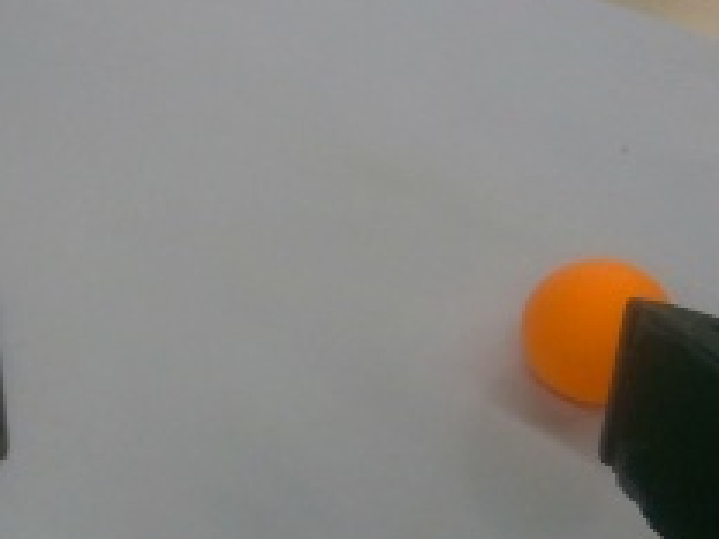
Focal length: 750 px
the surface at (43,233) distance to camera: 25.6 cm
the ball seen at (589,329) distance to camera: 21.3 cm
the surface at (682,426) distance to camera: 9.0 cm
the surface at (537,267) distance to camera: 27.3 cm
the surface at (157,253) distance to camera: 25.6 cm
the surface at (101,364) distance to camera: 22.1 cm
